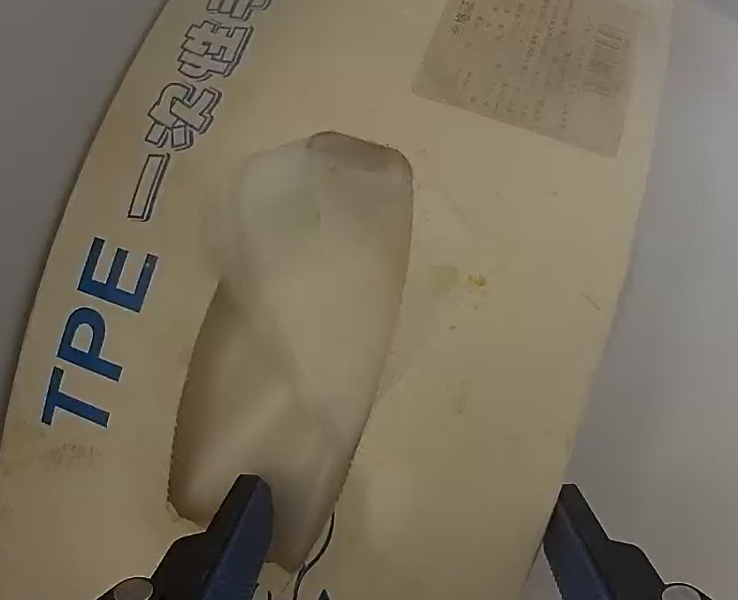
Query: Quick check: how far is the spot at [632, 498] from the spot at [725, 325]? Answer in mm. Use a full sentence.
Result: The actual distance between the spot at [632, 498] and the spot at [725, 325] is close to 60 millimeters.
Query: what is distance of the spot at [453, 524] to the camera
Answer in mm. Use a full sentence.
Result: Seen from the camera, the spot at [453, 524] lies at a depth of 110 millimeters.
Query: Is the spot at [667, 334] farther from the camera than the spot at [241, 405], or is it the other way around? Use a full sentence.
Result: Between the spot at [667, 334] and the spot at [241, 405], the greater distance from the camera belongs to the spot at [667, 334].
